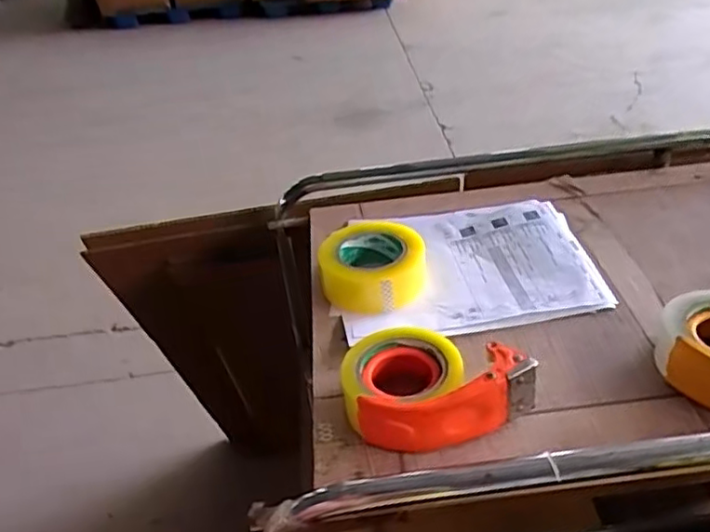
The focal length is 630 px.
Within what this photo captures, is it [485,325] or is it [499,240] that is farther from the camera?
[499,240]

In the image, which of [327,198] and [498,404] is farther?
[327,198]

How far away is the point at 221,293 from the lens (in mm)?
1104

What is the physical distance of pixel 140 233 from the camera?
987 millimetres

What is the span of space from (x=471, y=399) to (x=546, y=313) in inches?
7.91

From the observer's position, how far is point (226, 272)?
40.20 inches

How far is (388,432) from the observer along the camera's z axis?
53.3 centimetres

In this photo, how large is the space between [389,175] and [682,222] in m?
0.397

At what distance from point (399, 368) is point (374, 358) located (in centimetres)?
2.8

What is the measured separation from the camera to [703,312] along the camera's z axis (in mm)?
599

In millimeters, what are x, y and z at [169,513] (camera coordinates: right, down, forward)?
(-462, 620, 1584)

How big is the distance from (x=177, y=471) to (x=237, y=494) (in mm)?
181

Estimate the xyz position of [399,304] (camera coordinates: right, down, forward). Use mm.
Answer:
(51, 44, 711)

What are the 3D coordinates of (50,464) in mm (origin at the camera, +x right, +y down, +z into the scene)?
(-899, 588, 1884)

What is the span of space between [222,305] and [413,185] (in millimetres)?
423

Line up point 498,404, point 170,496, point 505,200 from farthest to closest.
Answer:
point 170,496, point 505,200, point 498,404

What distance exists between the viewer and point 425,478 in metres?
0.481

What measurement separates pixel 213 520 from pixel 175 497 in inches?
4.51

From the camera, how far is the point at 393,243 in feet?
2.526

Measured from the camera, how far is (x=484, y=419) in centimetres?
54.0

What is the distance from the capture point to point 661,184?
0.894 meters

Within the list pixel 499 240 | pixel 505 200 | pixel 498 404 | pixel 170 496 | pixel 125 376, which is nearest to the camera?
pixel 498 404

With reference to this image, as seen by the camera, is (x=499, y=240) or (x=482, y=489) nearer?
(x=482, y=489)
